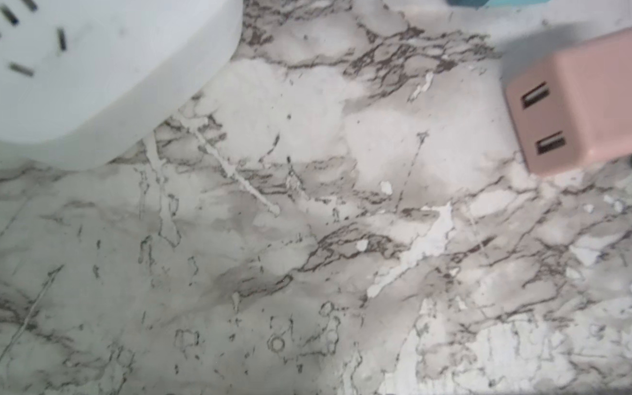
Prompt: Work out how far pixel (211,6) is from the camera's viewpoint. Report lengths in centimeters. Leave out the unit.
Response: 10.1

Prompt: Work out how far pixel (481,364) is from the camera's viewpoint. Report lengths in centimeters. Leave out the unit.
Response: 13.0

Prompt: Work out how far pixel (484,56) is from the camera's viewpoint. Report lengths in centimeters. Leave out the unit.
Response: 15.3

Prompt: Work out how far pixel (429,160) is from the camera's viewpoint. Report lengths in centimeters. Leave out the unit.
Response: 14.0

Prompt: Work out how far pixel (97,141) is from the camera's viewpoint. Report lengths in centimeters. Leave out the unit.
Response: 9.8

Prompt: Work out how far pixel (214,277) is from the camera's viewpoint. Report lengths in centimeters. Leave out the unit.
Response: 11.5

